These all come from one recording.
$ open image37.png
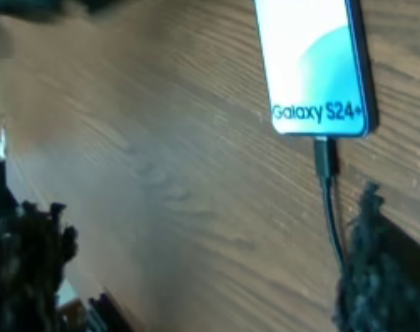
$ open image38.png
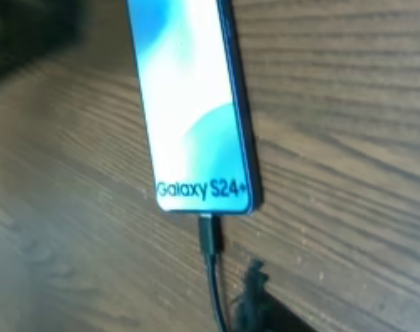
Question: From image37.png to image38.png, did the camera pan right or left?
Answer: Right

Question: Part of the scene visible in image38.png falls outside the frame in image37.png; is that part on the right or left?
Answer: Right

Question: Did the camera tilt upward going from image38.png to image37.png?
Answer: No

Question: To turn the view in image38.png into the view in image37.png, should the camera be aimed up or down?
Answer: Down

